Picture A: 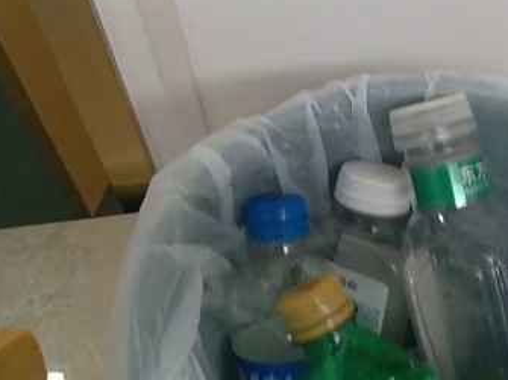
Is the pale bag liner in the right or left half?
left
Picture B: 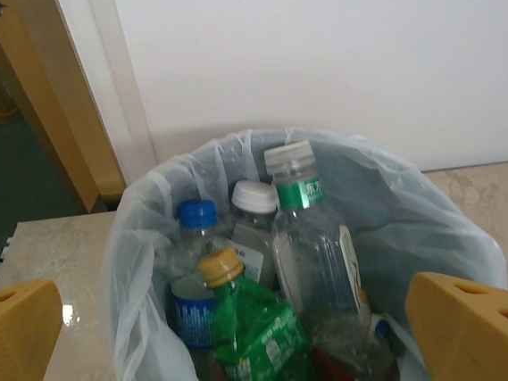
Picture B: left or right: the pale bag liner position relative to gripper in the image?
left
